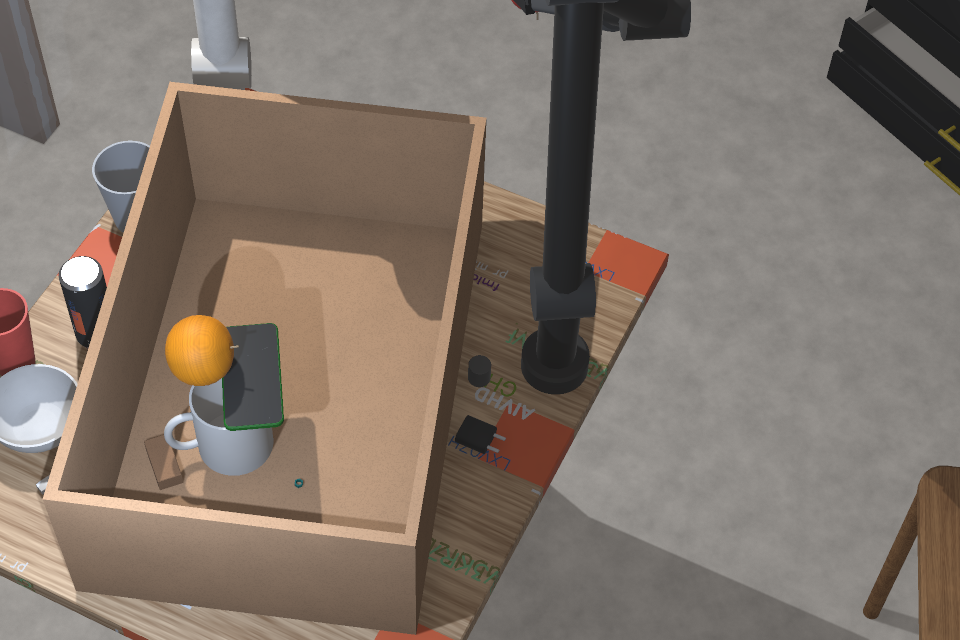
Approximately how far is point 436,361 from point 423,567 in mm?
240

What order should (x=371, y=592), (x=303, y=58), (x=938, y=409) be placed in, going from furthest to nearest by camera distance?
(x=303, y=58), (x=938, y=409), (x=371, y=592)

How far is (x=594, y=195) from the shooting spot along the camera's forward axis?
140.46 inches

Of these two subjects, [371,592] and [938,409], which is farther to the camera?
[938,409]

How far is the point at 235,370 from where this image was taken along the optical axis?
2120 mm

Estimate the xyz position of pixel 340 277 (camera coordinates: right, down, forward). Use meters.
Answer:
(-0.183, -0.056, 2.344)

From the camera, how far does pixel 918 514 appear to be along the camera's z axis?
2.669m

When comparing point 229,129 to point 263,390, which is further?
point 229,129

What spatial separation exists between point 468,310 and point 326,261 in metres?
0.201

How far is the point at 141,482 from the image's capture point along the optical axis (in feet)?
7.099

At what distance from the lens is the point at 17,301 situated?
7.198 feet

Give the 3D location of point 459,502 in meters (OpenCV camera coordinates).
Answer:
(-0.025, 0.220, 2.162)

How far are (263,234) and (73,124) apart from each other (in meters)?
1.397

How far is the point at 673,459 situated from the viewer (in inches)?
127.05

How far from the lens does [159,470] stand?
2149mm

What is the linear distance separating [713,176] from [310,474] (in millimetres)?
1650

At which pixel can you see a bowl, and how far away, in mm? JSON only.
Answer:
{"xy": [34, 407], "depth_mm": 2218}

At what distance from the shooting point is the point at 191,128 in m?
2.291

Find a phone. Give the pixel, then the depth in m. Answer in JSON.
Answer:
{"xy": [253, 379], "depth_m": 2.114}
